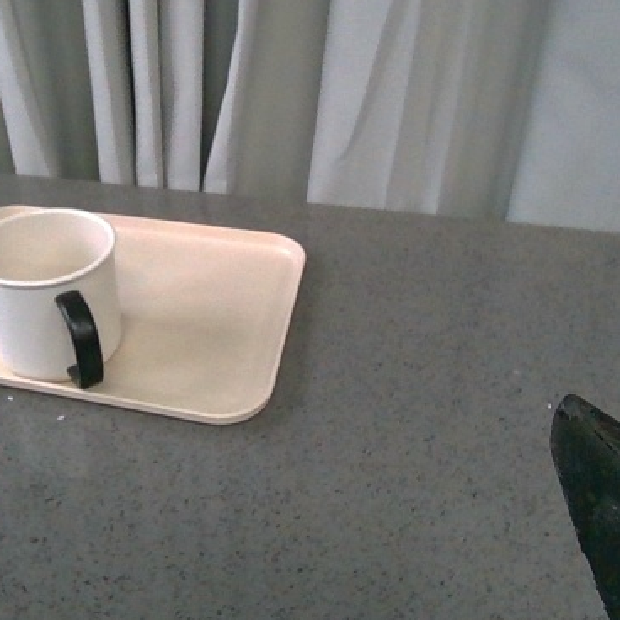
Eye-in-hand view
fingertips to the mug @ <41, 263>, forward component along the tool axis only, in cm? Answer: 34.1
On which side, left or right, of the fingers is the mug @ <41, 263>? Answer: left
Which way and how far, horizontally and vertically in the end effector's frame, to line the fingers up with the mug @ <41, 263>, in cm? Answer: 13.7 to the left / 17.3 down
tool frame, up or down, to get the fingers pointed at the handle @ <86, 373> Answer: down
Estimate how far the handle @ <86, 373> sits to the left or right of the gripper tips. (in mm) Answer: 89 to the left
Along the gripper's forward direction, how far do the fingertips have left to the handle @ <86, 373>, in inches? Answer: 9.6
